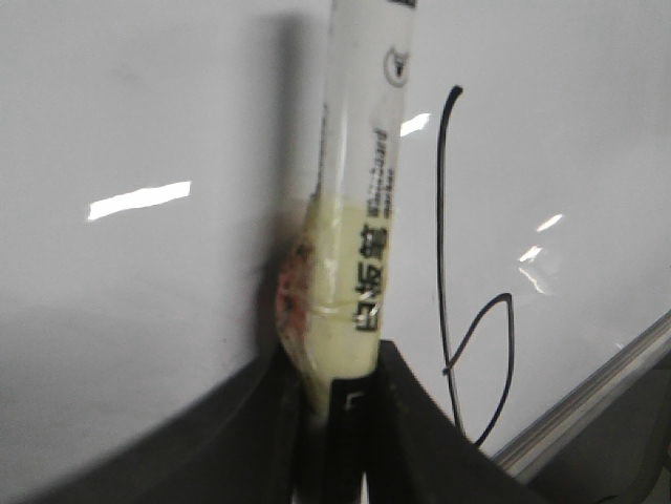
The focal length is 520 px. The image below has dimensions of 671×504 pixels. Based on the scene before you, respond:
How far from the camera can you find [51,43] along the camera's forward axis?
80 millimetres

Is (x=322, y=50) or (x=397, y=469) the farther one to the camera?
(x=322, y=50)

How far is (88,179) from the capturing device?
0.09 metres

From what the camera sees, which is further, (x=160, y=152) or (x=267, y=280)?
(x=267, y=280)

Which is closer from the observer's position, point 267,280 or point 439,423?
point 439,423

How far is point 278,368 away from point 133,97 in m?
0.06

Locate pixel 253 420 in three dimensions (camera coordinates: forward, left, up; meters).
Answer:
(0.080, 0.013, -0.029)

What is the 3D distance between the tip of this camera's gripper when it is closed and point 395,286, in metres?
0.04

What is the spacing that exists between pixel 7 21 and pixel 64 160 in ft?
0.07

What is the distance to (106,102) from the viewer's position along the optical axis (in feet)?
0.29

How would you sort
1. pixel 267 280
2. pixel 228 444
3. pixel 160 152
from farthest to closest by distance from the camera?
pixel 267 280 → pixel 160 152 → pixel 228 444

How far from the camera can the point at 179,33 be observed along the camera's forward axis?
3.59 inches

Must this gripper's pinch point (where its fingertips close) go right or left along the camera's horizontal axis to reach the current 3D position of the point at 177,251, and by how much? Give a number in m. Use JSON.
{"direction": "left", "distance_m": 0.031}

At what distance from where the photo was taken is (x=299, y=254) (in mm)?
102

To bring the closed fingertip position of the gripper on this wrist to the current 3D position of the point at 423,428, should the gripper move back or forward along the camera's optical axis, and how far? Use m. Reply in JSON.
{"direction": "back", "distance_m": 0.037}

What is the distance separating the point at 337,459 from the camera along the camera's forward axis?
0.10 meters

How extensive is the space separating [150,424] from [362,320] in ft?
0.17

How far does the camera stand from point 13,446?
0.09 metres

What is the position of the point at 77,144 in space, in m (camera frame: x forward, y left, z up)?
(0.086, 0.043, 0.014)

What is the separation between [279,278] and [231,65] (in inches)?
1.71

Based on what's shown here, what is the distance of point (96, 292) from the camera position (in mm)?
95

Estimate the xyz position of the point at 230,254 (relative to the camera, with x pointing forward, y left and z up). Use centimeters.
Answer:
(10.9, 2.2, -0.5)

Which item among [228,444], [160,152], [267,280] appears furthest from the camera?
[267,280]

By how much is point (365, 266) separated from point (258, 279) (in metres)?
0.03

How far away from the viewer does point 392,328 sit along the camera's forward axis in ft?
0.49

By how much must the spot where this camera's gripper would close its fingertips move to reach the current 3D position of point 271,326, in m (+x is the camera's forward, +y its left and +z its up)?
(0.002, 0.014, 0.011)

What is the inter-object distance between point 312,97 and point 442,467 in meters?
0.08
